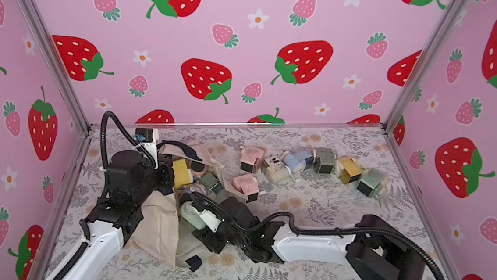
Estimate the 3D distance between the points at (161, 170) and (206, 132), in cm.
51.9
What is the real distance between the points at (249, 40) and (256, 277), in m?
0.708
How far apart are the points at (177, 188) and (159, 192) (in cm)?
15.8
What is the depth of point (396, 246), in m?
0.505
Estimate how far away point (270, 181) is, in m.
1.065
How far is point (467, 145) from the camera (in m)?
0.880
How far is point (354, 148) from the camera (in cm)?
117.3
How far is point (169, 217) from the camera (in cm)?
80.4
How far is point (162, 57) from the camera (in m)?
1.057
